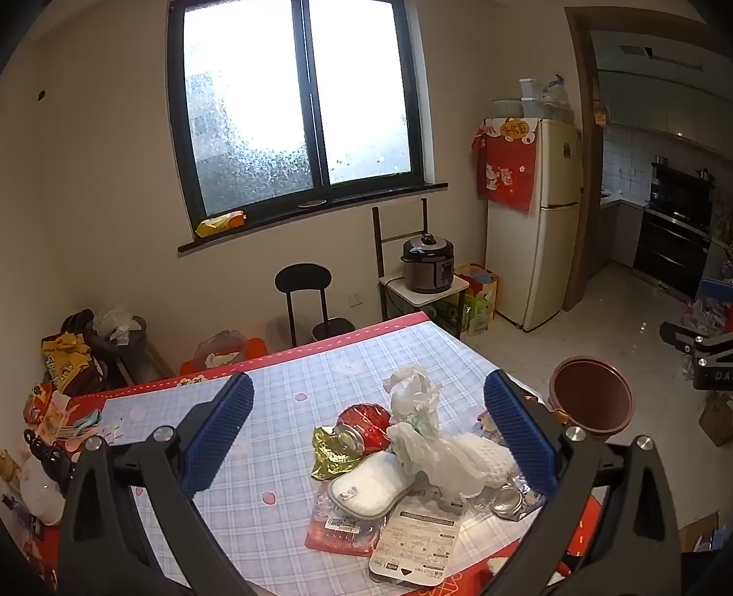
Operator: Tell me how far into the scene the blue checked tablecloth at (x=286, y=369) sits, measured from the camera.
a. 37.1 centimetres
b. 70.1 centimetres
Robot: b.
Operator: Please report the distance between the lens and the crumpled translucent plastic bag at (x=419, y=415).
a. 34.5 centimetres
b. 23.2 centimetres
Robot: a.
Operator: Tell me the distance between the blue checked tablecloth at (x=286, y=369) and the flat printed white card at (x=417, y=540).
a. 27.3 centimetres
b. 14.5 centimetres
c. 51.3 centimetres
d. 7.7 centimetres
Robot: c.
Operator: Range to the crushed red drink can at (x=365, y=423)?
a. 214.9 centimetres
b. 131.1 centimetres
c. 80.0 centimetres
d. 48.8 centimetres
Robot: d.
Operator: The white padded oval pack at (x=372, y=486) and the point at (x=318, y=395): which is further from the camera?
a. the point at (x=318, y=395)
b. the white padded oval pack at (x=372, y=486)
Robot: a.
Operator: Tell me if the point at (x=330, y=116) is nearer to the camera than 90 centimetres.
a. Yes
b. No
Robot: b.
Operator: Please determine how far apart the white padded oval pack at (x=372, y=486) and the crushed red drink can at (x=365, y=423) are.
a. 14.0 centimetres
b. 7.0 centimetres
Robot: a.
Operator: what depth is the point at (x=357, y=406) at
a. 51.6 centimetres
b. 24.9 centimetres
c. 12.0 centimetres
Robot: a.
